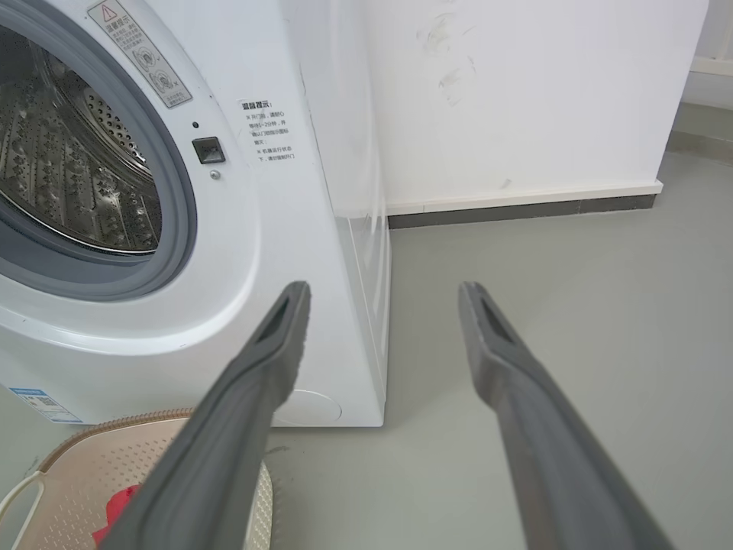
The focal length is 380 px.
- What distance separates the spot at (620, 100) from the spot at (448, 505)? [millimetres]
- Approximately 893 mm
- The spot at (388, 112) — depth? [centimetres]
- Approximately 87 cm
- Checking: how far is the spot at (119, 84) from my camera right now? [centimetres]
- Approximately 30 cm
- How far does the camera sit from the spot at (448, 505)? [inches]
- Approximately 20 in
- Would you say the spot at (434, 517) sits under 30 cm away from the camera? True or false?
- False
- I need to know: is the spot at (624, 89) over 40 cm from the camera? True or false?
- True
